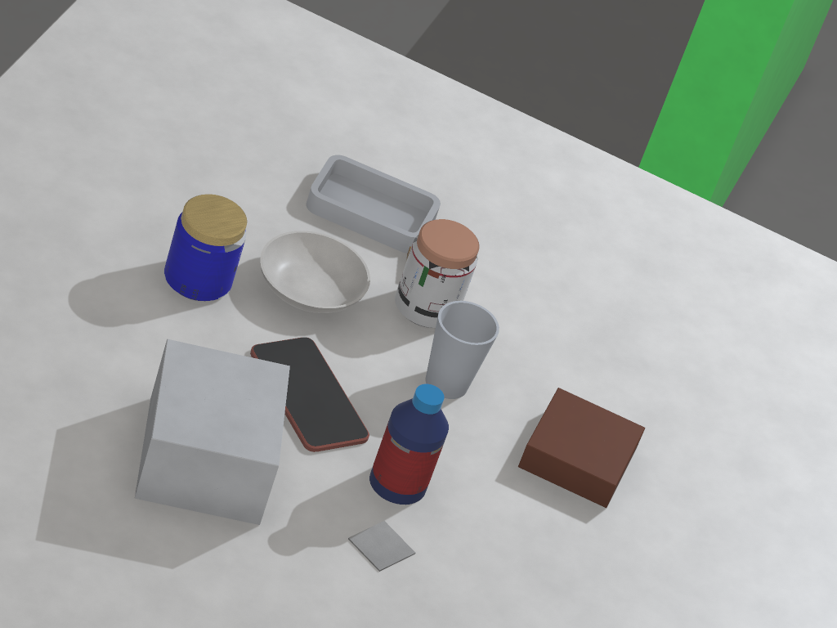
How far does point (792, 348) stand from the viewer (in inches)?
137.42

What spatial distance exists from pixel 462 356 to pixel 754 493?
35.4cm

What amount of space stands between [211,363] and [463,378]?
0.996ft

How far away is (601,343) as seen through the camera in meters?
3.411

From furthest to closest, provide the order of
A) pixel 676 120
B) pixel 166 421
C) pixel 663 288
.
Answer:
pixel 676 120 > pixel 663 288 > pixel 166 421

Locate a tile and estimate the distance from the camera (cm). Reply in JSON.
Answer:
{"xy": [382, 545], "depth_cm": 309.3}

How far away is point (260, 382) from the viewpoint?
3.097 meters

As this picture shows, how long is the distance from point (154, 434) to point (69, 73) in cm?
66.5

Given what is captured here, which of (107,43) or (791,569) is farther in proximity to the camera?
(107,43)

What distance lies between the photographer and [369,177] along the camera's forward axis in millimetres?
3494

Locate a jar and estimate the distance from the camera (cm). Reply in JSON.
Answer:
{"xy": [206, 248], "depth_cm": 323.8}

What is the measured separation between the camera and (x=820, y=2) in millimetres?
5195

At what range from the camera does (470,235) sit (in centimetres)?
332.5

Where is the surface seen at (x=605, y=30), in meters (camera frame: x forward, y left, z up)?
(5.528, -0.337, 0.511)

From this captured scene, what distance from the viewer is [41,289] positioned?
324.3 cm

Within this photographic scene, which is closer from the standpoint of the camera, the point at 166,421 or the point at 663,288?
the point at 166,421

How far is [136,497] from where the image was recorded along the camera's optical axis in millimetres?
3054

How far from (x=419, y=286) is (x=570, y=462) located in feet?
0.878

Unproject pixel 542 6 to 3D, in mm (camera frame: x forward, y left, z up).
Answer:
(5531, -224, 554)
